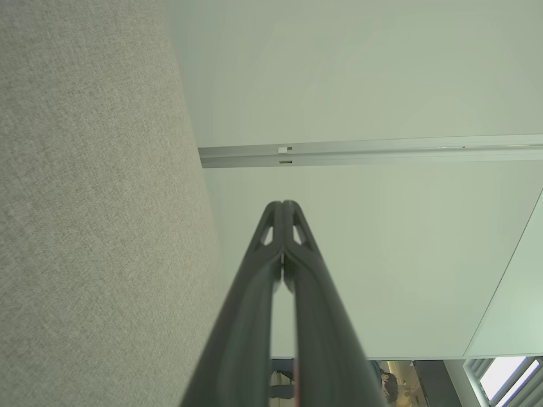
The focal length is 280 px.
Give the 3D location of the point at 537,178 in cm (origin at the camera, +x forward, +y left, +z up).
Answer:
(73.2, -74.6, 7.0)

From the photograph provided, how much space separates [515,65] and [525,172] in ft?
1.00

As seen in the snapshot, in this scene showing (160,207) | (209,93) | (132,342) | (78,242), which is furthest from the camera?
(209,93)

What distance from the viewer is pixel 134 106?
9.53 inches

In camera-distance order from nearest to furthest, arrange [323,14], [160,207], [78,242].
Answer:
[78,242] → [160,207] → [323,14]

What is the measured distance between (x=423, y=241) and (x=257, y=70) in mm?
732

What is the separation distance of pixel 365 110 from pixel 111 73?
23.40 inches

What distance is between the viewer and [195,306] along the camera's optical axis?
1.228ft

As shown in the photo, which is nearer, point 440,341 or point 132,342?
point 132,342

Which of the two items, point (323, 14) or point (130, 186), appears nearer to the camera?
point (130, 186)

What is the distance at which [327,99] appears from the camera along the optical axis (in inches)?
25.92

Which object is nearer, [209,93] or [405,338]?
[209,93]

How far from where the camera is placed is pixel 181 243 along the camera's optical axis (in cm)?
33.3

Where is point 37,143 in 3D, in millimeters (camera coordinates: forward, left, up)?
(152, 132, 34)

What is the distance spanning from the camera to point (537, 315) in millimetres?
1013

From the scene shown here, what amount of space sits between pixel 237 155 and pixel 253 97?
0.16 m

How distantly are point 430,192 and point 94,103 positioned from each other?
0.84 m

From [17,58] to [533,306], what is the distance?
1484mm

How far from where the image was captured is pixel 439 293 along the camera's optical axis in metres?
1.02

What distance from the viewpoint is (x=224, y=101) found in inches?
26.61

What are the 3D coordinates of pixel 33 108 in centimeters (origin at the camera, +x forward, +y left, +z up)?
(14.8, 13.2, 5.3)

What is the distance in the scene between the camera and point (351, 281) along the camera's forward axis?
101.6 centimetres

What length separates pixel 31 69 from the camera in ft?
0.48
